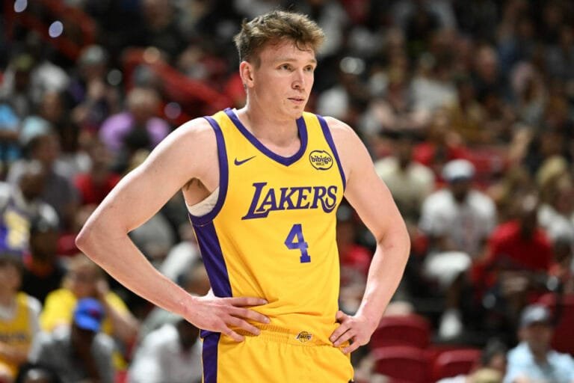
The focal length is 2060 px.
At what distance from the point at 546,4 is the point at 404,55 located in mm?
4896

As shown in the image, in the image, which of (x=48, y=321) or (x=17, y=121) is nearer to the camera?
(x=48, y=321)

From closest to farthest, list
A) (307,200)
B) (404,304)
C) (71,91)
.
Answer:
(307,200)
(404,304)
(71,91)

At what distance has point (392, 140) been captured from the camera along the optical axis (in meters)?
24.4

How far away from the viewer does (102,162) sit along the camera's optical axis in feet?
64.9

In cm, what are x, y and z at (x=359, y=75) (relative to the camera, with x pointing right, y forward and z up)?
(97, 2784, 156)

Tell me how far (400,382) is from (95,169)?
16.1 feet

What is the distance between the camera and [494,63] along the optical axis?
29797 millimetres

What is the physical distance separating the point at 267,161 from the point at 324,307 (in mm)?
561

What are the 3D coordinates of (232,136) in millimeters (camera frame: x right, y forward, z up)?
(-195, 7422, 198)

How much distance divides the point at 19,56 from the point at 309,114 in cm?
1630

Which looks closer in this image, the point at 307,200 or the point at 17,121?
the point at 307,200

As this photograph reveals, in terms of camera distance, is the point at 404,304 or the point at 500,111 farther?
the point at 500,111

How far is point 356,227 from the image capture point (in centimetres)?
2092

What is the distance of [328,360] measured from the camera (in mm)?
7332

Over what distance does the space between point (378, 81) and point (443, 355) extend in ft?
37.4

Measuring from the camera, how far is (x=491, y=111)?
28.9 meters

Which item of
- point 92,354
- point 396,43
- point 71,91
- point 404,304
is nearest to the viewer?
point 92,354

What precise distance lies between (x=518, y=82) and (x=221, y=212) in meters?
22.7

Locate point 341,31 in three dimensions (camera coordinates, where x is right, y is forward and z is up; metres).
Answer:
(0.78, 29.50, 2.29)

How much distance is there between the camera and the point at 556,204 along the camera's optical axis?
2272 cm

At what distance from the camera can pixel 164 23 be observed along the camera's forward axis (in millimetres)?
26984

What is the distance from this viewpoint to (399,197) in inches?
886
